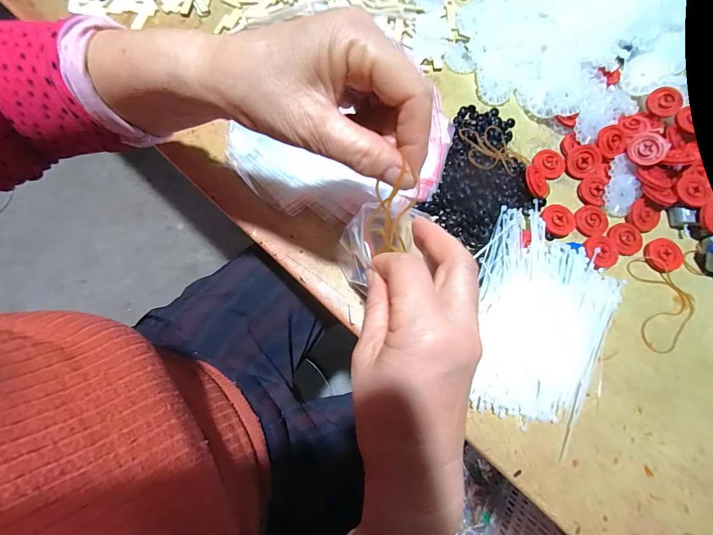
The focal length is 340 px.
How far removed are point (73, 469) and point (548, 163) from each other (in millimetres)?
444

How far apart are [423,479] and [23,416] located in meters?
0.205

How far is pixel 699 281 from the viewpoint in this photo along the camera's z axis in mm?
329

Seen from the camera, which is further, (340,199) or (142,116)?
(340,199)

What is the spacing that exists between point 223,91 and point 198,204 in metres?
1.019

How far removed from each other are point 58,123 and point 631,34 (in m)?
0.538

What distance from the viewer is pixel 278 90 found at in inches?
6.47

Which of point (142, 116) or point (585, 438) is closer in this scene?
point (142, 116)

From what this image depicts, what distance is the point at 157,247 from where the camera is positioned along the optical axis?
104.6cm

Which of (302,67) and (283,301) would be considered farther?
(283,301)

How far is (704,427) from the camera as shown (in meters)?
0.293

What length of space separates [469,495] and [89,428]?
2.964ft

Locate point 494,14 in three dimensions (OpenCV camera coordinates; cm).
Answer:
(15.9, -29.2, 39.1)

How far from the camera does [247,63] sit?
0.163 m

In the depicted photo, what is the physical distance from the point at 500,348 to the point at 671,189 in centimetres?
23.3

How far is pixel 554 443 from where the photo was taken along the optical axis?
11.18 inches

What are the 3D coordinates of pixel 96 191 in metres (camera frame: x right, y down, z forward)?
(-0.854, -0.250, 1.112)

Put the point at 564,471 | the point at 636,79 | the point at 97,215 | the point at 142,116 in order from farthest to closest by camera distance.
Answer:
1. the point at 97,215
2. the point at 636,79
3. the point at 564,471
4. the point at 142,116

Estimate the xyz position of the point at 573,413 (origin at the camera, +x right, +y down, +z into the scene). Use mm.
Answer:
(185, 125, 289)

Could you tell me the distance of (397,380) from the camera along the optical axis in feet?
0.526

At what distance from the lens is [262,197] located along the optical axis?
34.1cm

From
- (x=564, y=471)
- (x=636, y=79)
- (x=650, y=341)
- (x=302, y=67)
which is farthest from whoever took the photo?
(x=636, y=79)

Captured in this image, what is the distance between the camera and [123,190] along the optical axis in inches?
43.75
